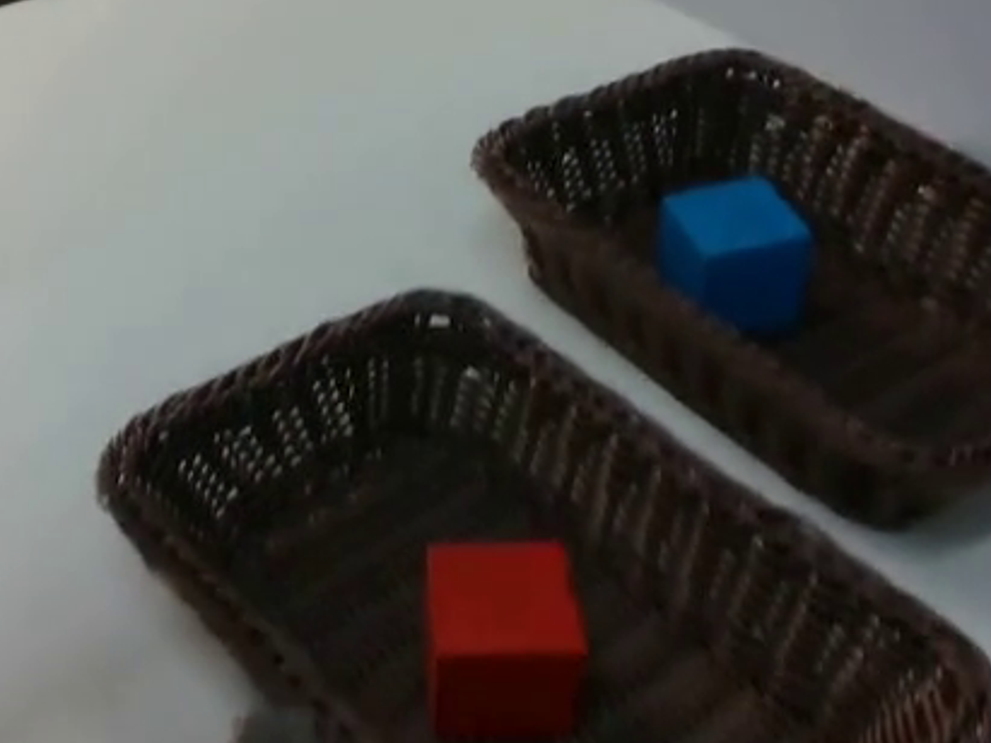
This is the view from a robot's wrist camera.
If this photo were flipped upside down, would the blue cube at <736, 249> appear above the wicker weave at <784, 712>?
No
Rotate the picture 90 degrees clockwise. Does the red cube at <505, 623> end up above or below the wicker weave?
Above
Someone behind the camera is looking at the red cube at <505, 623>. Which way should they turn their head to see the blue cube at <736, 249>, left or right?
Right
Once the photo is flipped left to right, which side of the frame holds the wicker weave, right or left?
Left
